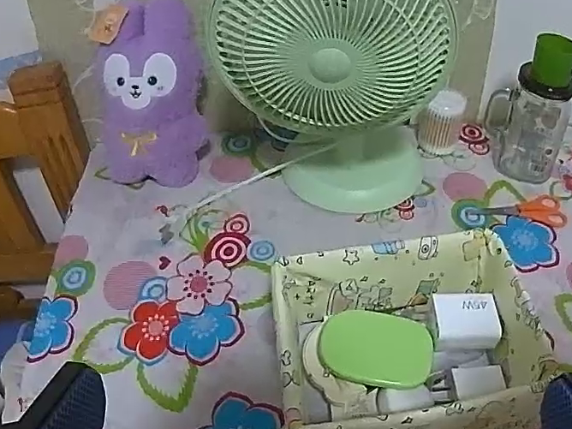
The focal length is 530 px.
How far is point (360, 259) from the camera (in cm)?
43.2
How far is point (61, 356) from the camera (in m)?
0.459
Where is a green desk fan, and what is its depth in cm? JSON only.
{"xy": [334, 61], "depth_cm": 41.9}
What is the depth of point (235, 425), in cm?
41.8
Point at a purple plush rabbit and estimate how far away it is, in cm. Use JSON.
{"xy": [148, 95], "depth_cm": 56.4}
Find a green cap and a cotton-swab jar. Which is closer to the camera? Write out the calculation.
Green cap: pixel (556, 59), depth ~ 52.4 cm
Cotton-swab jar: pixel (441, 122), depth ~ 64.4 cm
Compare the depths: 52.4 < 64.4
Closer: green cap
